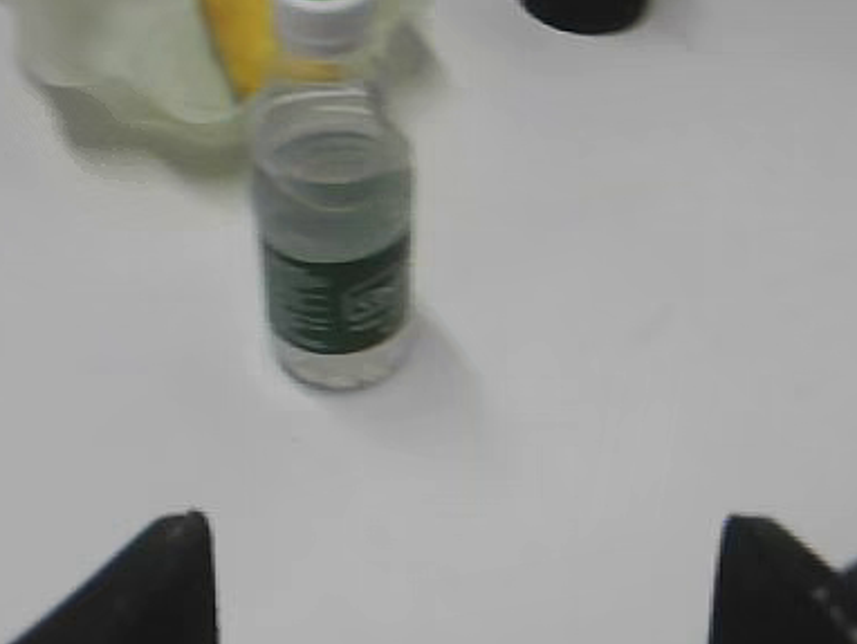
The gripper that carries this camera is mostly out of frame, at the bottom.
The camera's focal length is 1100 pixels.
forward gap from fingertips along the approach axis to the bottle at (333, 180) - 25 cm
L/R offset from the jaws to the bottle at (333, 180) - left 4 cm
